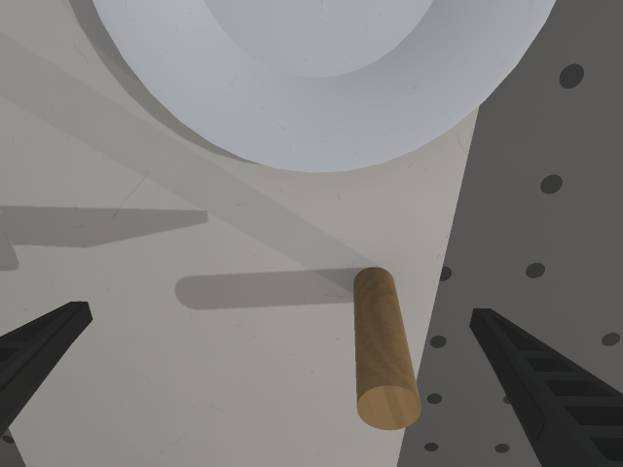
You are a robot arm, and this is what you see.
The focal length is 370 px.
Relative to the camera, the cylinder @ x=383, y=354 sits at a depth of 14.3 cm.
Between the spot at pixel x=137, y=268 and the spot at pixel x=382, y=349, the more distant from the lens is the spot at pixel x=137, y=268.
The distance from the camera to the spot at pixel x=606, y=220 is 18.2 cm.
